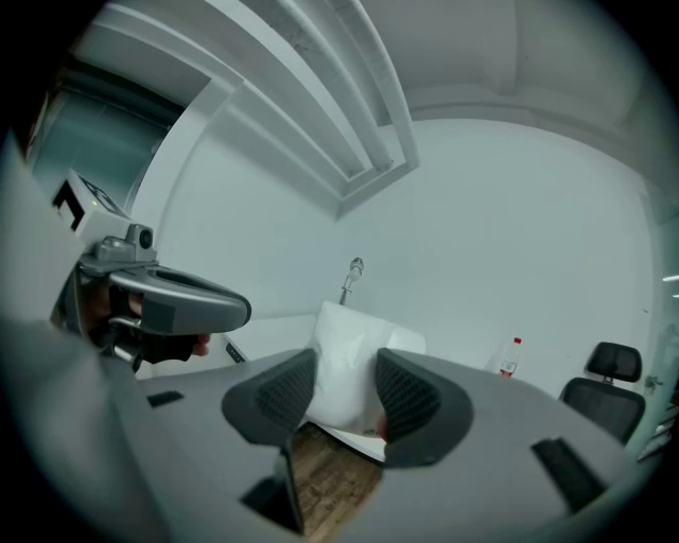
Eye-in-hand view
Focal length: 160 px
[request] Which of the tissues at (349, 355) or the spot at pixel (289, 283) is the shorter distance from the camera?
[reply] The tissues at (349, 355) is closer to the camera.
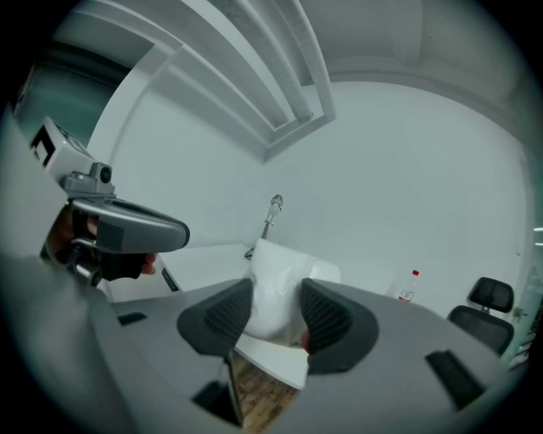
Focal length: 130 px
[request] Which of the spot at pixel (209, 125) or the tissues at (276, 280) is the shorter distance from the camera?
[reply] The tissues at (276, 280) is closer to the camera.
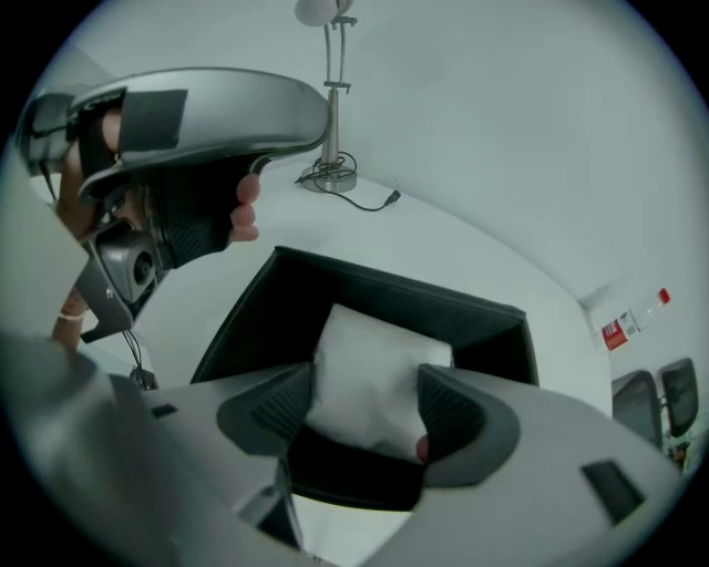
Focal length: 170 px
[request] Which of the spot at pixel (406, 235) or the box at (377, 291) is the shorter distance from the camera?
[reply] The box at (377, 291) is closer to the camera.
